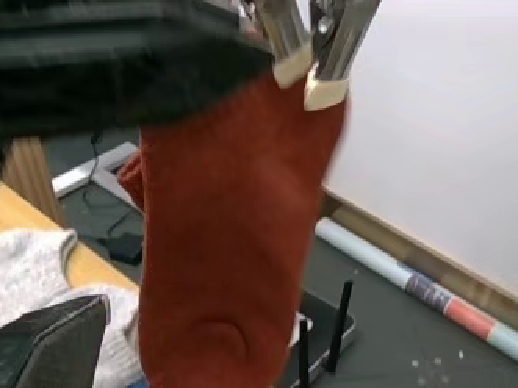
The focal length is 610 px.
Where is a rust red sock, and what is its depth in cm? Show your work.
Position in the image: (229, 230)
Edge pixels: (145, 222), (305, 262)
Size in pixels = sqrt((305 - 145)^2 + (262 - 222)^2) = 165 px
Physical size: about 7.6 cm
Depth = focal length * physical size / size in pixels = 610 * 7.6 / 165 = 28.1 cm
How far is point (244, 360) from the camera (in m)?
0.310
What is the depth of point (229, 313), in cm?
29.4
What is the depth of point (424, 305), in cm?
128.2
